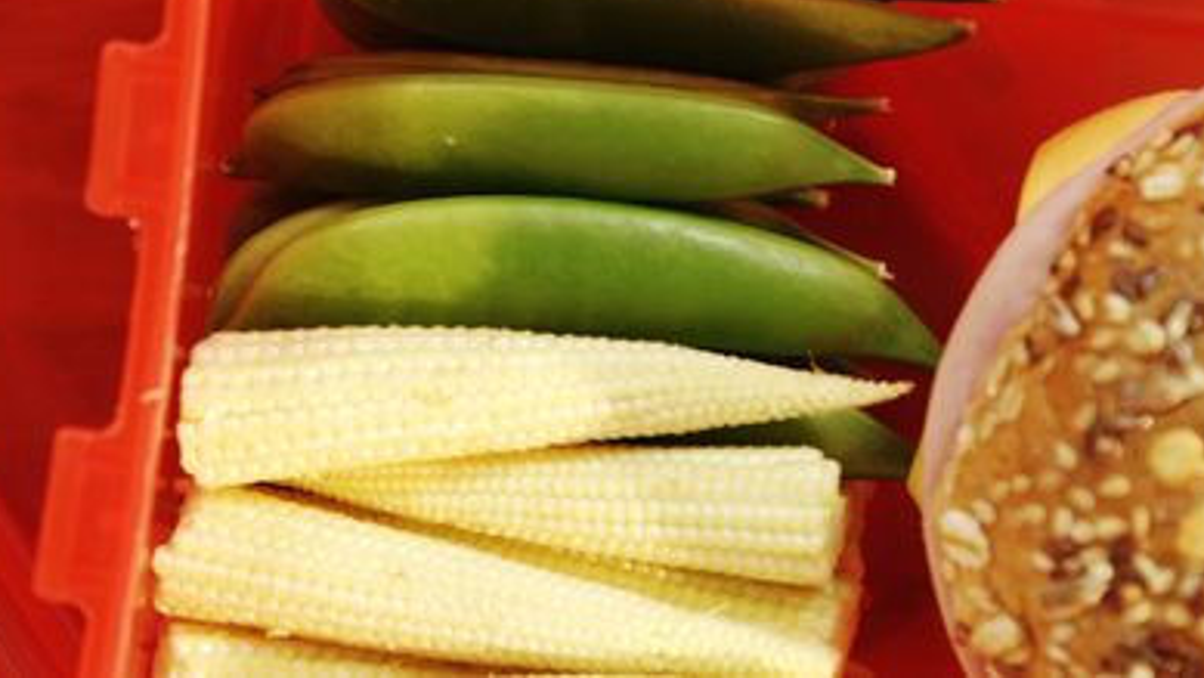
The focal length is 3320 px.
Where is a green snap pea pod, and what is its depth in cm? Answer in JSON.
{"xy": [583, 277], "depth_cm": 34.9}
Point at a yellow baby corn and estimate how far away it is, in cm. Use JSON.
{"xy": [459, 397], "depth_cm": 33.5}
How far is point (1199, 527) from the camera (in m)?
0.313
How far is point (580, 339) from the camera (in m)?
0.345
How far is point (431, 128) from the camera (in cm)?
35.2
